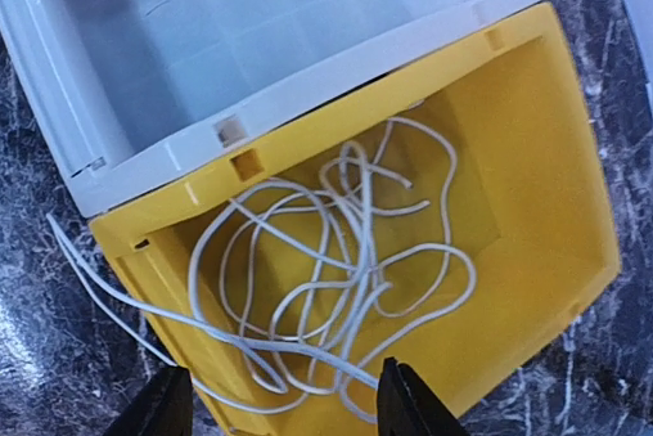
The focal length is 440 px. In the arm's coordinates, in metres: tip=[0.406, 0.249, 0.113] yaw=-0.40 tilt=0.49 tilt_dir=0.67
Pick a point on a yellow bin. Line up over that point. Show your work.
Yellow bin: pixel (531, 216)
Spot straight below the gripper: (229, 278)
Gap right in the picture ≈ 0.136 m
Gap up in the picture ≈ 0.025 m
Picture right, in the arm's axes = (cos(yaw), sin(yaw)) = (cos(-0.40), sin(-0.40)) = (0.921, -0.389)
Picture up, in the arm's axes = (-sin(yaw), cos(yaw)) = (0.389, 0.921)
Move = gap right × picture right + gap up × picture up = 0.136 × (0.921, -0.389) + 0.025 × (0.389, 0.921) = (0.135, -0.030) m
Target = tip + move = (0.406, 0.249) + (0.135, -0.030) = (0.541, 0.219) m
Length of the move = √(0.135² + (-0.030)²) = 0.138 m
Lined up to begin with (within 0.02 m)? 0.138 ≥ 0.02, so no
